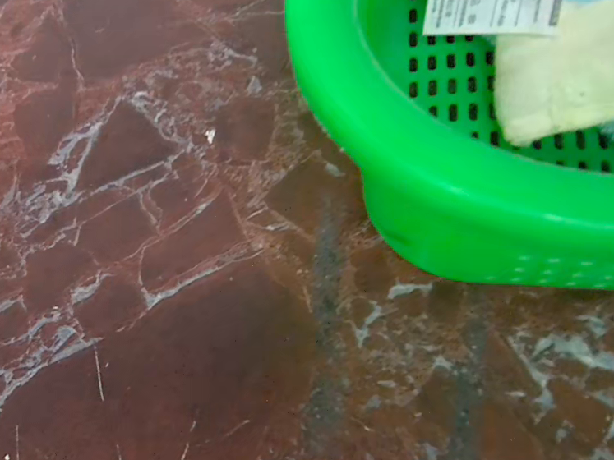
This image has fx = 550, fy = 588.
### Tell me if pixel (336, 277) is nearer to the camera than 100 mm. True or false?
False

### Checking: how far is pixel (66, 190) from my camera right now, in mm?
231 mm

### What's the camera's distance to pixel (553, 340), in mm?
217 mm

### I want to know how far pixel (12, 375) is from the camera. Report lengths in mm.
191 mm

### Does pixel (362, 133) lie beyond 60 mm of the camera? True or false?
True

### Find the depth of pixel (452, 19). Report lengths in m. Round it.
0.23 m

